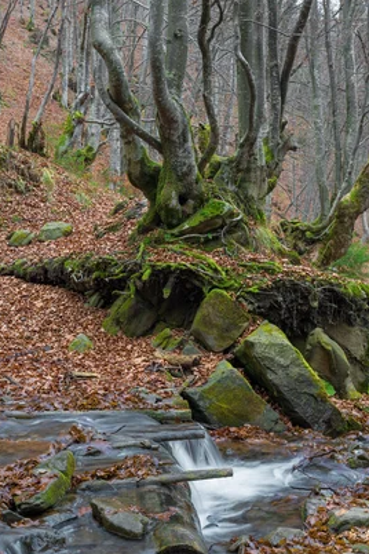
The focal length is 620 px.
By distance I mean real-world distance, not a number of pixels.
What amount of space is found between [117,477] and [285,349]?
3.38 meters

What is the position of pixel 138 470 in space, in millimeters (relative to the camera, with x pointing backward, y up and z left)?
(-5494, -1739, 414)

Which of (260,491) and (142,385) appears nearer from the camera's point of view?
(260,491)

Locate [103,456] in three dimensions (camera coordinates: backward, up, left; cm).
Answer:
(-578, -170, 76)

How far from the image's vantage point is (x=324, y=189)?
15.4m

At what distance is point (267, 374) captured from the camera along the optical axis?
781 cm

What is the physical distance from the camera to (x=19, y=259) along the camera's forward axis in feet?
38.4

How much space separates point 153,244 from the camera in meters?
9.76

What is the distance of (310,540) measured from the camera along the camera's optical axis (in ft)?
16.1

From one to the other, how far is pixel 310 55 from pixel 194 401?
12.3 metres

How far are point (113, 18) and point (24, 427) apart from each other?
545 inches

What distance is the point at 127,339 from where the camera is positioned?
903cm

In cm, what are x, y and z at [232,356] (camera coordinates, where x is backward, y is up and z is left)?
(-828, -107, -64)

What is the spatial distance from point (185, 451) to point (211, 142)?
17.0 feet

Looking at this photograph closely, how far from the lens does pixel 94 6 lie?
900 cm

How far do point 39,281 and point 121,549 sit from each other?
7411 millimetres

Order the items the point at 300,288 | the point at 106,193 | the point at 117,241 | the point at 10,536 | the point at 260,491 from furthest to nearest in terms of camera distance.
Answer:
the point at 106,193, the point at 117,241, the point at 300,288, the point at 260,491, the point at 10,536

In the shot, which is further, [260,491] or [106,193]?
[106,193]

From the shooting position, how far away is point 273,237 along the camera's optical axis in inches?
437

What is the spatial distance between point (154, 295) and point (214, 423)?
2.56 m

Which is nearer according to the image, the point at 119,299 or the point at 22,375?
the point at 22,375

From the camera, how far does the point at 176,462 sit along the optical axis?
6.00 metres

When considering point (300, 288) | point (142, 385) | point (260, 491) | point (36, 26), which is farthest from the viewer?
point (36, 26)
